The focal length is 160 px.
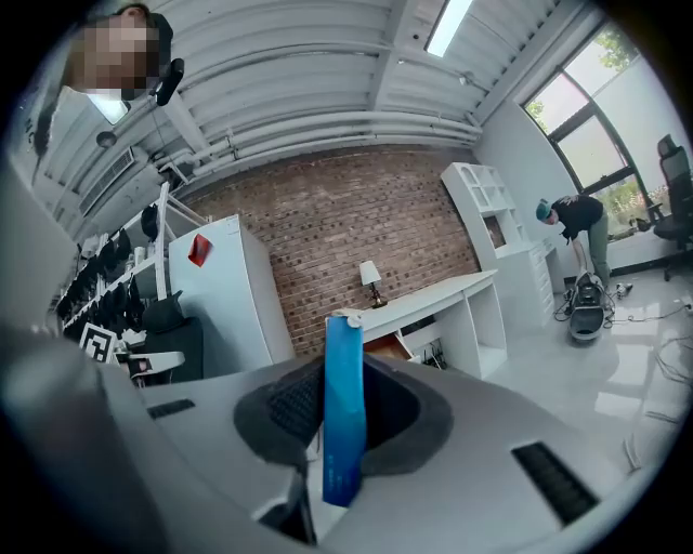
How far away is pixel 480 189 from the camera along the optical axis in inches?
55.04

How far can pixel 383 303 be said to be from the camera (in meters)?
1.25

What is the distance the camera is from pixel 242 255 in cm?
74.5

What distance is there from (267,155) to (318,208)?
79.5 centimetres

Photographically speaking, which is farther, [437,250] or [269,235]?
[437,250]

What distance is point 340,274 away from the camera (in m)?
1.40

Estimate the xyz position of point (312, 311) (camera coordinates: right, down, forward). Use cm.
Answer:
(-27.6, 30.6, 133.2)

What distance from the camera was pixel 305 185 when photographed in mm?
1489

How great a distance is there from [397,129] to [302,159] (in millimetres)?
1135

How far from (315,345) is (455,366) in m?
1.20

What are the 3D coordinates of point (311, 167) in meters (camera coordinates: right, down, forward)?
(-0.360, -1.137, 1.529)

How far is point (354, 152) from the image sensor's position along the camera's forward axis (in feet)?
5.33

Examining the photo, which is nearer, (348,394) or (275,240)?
(348,394)

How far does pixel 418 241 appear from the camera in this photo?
1536 millimetres

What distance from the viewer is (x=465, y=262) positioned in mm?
1572

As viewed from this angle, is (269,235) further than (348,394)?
Yes

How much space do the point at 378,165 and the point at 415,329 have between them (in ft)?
5.76
